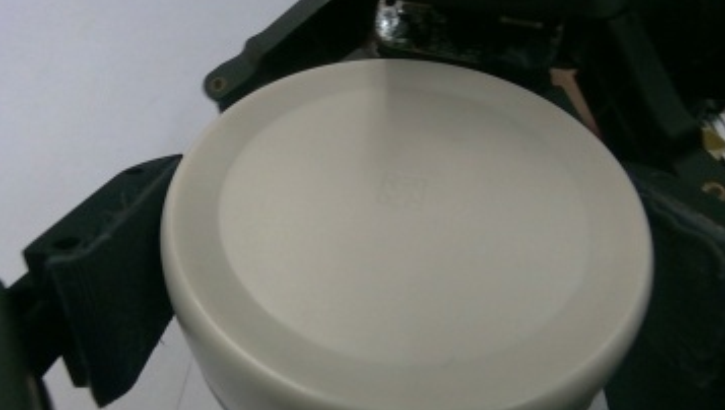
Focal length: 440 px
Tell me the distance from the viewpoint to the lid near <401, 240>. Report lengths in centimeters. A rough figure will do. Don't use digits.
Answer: seven centimetres
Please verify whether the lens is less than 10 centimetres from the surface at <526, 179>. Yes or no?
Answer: yes
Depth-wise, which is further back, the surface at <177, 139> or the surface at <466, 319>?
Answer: the surface at <177, 139>
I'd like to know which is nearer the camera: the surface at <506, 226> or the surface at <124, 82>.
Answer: the surface at <506, 226>
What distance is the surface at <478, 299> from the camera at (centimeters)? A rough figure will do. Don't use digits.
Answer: seven centimetres
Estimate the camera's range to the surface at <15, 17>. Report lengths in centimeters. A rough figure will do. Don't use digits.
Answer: forty centimetres
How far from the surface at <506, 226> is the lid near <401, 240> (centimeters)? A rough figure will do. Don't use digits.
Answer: two centimetres
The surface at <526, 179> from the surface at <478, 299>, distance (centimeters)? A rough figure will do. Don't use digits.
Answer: three centimetres
